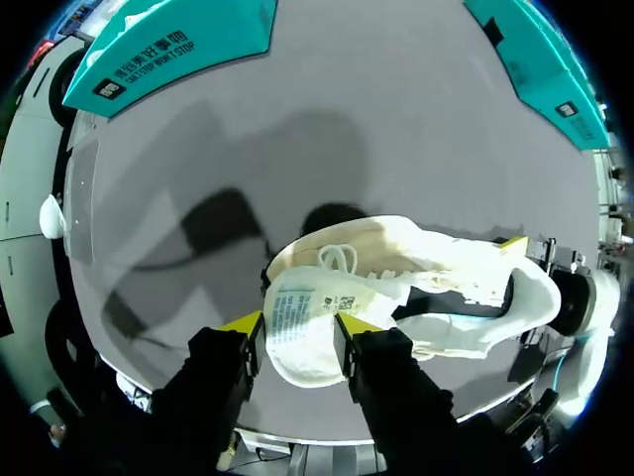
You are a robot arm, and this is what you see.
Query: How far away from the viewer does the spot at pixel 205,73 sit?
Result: 0.198 metres.
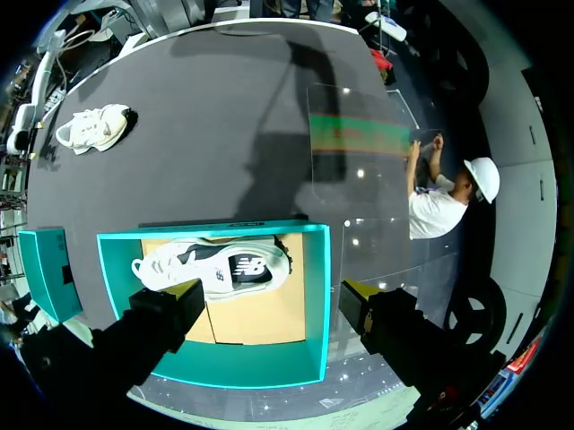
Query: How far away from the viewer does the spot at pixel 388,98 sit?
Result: 0.395 metres.
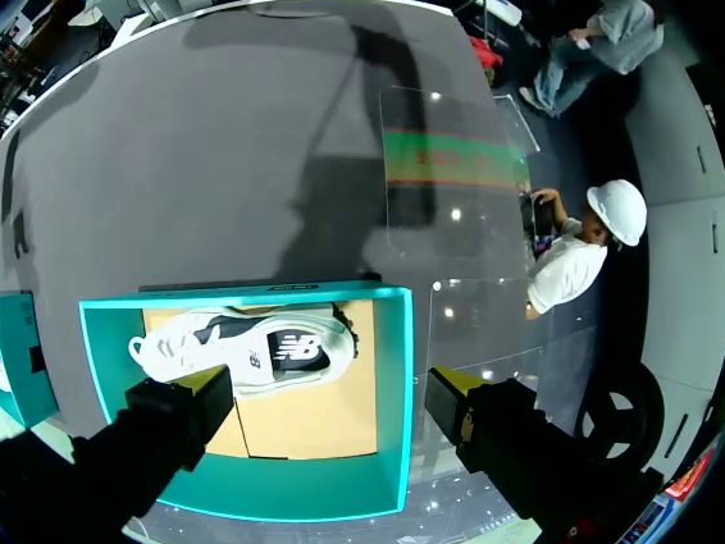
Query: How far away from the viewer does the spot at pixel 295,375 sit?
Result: 0.279 metres.
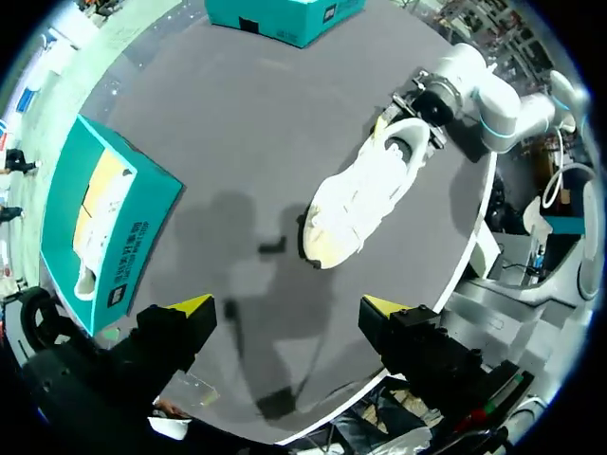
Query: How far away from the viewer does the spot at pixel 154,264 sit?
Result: 0.331 metres.
